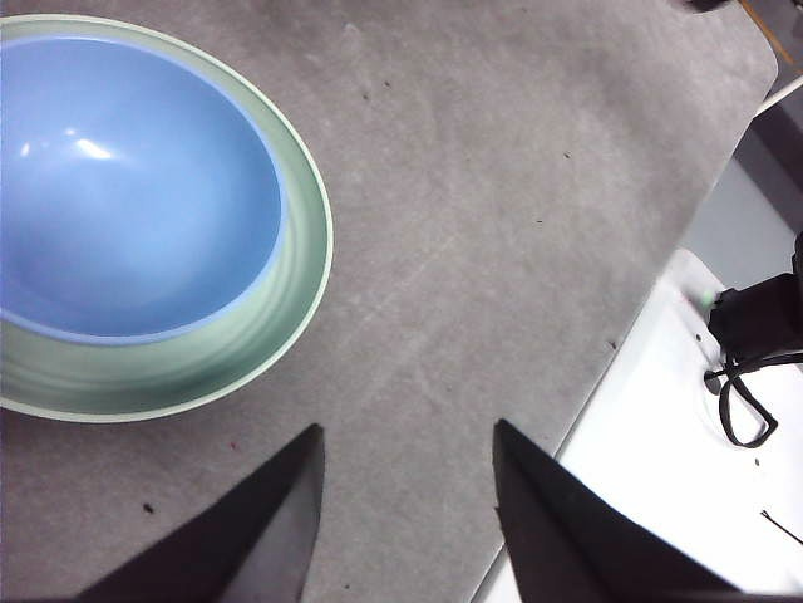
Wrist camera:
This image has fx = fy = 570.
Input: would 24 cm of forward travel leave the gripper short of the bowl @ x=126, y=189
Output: No
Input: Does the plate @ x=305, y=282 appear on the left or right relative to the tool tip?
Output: Left, that's it.
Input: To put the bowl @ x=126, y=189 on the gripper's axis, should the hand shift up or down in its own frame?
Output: Move the gripper up.
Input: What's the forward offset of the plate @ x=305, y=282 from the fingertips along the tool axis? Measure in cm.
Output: 16.5 cm.
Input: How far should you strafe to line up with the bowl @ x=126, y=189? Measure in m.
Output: About 0.137 m to the left.
